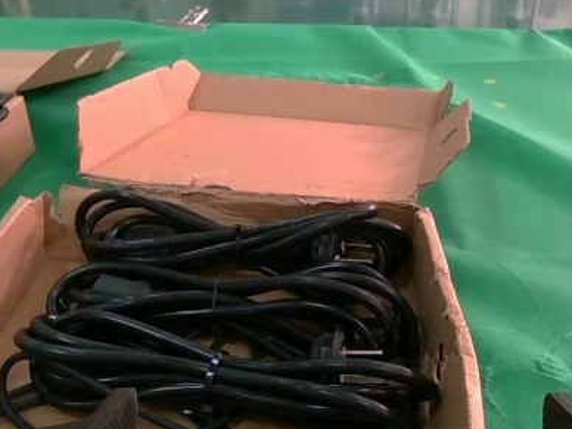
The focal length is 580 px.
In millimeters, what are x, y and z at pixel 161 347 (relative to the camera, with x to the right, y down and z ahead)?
(-60, 64, 288)

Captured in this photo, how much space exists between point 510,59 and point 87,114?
1.476 feet

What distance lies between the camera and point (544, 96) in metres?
0.540

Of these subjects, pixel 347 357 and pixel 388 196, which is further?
pixel 388 196

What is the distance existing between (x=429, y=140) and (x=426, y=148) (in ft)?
0.035

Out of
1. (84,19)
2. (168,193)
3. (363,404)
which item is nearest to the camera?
(363,404)

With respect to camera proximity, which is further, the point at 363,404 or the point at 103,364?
the point at 103,364

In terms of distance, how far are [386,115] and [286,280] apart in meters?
0.247

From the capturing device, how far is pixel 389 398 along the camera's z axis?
0.860ft

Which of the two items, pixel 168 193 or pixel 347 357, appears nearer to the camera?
pixel 347 357

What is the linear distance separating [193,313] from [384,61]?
41.4 centimetres

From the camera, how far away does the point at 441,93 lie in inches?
19.21

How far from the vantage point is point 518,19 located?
2.650 m

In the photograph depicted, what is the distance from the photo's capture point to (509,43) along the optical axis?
648 mm

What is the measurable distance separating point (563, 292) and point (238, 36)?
1.626ft

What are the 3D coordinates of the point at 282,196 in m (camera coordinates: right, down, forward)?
(-0.002, -0.011, 0.358)

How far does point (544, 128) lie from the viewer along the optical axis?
1.602 ft

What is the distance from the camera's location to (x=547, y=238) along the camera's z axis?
0.376 meters

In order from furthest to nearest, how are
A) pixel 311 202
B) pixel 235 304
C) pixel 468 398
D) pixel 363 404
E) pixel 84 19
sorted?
pixel 84 19 > pixel 311 202 > pixel 235 304 > pixel 363 404 > pixel 468 398

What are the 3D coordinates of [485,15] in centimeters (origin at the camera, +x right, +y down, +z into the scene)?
(98.4, -98.1, 272.6)

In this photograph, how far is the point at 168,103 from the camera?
0.511m

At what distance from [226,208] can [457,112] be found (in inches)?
7.73

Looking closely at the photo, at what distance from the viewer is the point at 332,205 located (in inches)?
13.49
